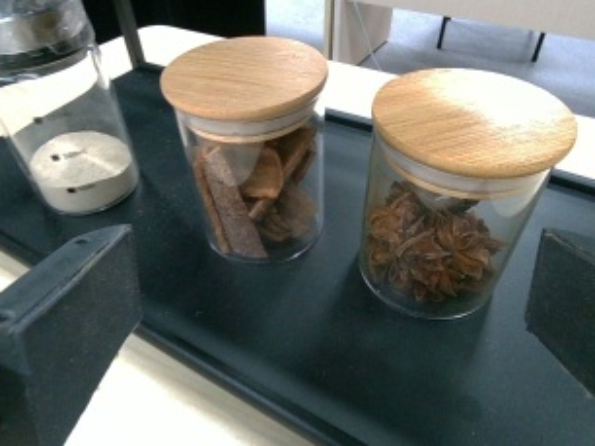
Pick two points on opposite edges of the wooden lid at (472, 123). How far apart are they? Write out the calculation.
True span ~ 6.4 cm
Edges: (375, 107), (574, 140)
Span in the image = sqrt((574 - 375)**2 + (140 - 107)**2) = 202 px
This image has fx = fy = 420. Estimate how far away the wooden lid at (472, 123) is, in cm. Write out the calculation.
Distance from the camera = focal length * true span / span in the image = 420 * 6.4 / 202 = 13.3 cm
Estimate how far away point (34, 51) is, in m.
0.178
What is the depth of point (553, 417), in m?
0.153
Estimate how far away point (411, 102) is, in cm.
15.2
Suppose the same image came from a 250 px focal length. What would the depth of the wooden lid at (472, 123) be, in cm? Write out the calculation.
Distance from the camera = focal length * true span / span in the image = 250 * 6.4 / 202 = 7.9 cm
